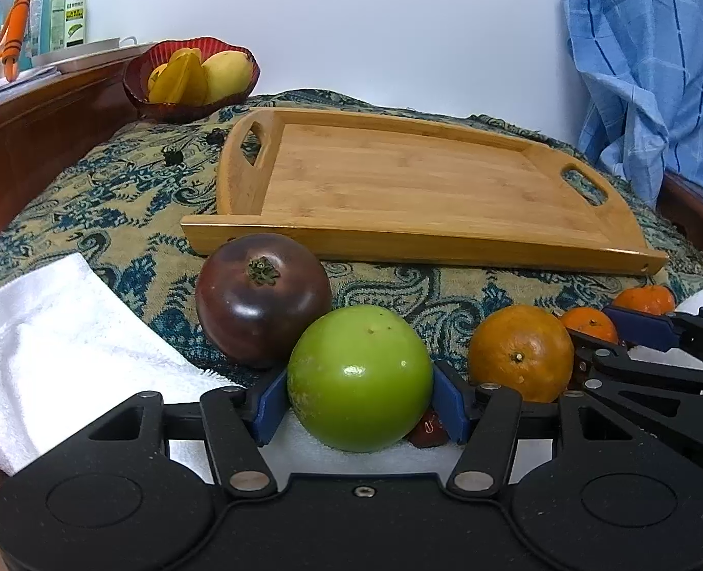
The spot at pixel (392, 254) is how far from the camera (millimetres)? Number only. 232
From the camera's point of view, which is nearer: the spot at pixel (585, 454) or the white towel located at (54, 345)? spot at pixel (585, 454)
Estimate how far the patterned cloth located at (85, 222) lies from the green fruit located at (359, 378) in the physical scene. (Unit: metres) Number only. 0.264
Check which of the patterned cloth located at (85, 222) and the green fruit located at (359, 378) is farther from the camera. patterned cloth
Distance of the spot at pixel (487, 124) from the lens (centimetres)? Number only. 67.7
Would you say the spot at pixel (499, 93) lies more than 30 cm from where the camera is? Yes
